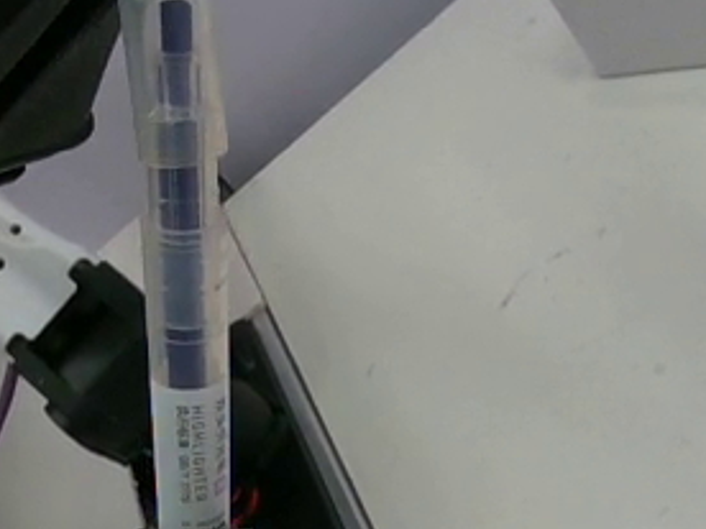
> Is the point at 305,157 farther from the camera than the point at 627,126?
Yes.
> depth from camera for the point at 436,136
Approx. 25.5 inches.
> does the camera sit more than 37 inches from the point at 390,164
No.
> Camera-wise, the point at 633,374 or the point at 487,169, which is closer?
The point at 633,374.
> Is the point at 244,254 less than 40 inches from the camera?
Yes.
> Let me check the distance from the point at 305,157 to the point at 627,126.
Approx. 9.5 inches.
